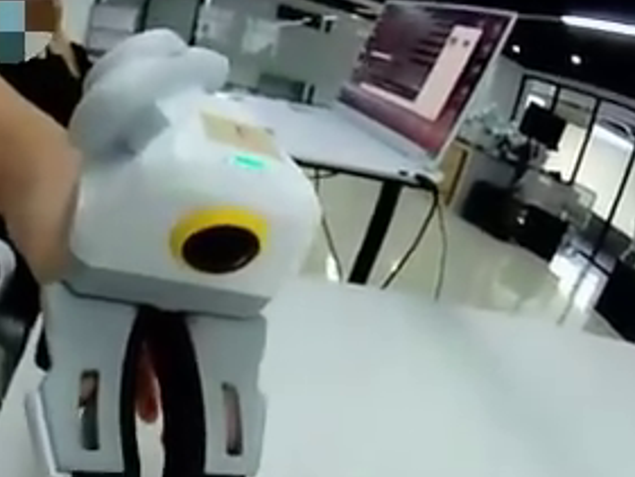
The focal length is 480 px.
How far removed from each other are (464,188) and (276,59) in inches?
104.69

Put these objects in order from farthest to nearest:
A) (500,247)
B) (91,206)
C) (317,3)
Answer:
1. (317,3)
2. (500,247)
3. (91,206)

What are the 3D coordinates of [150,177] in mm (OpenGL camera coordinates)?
(-42, 16, -117)

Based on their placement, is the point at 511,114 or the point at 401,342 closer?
the point at 401,342

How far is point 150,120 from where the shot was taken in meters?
0.125

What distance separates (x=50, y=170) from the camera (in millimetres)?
175

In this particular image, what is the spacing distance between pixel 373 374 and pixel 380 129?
40.2 cm

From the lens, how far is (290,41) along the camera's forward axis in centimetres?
564.4

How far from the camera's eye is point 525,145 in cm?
516.0

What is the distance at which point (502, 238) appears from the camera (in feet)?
16.767

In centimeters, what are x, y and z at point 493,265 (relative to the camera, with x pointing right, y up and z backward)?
(159.8, -18.3, -410.1)

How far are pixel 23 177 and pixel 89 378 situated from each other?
0.100 m

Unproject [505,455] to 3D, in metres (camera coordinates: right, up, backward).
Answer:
(0.182, -0.180, -0.379)

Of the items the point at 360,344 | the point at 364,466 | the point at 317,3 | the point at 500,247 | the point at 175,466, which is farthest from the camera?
the point at 317,3

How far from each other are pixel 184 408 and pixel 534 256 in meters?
5.492

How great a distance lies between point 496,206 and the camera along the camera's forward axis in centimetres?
512.1

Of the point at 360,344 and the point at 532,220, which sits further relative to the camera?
the point at 532,220

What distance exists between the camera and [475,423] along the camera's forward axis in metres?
0.407

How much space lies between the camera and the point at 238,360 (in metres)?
0.167

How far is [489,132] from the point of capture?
216.91 inches

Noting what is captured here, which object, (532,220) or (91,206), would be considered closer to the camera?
(91,206)

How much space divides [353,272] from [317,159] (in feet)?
1.341

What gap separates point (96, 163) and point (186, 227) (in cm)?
3.7
